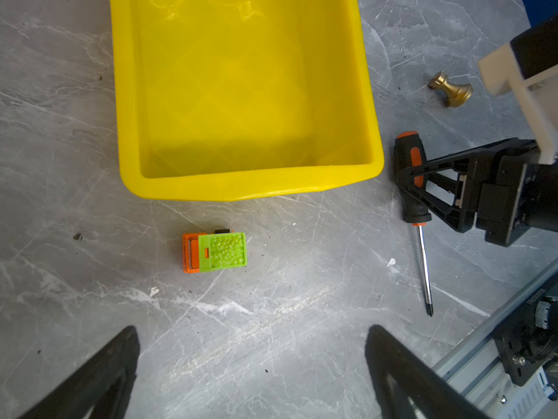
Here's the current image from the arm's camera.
Input: the depth at the shaft at pixel x=425, y=269? (Unit: mm) Digits only.
Output: 297
Input: Measure the green-and-orange toy block at pixel x=213, y=251 to the shaft at pixel x=425, y=269, straight line. (Unit: mm) Digits only.
Output: 255
Input: How far off is the green-and-orange toy block at pixel x=213, y=251 from whoever took this picture? (Unit: mm) Digits only.
Output: 176
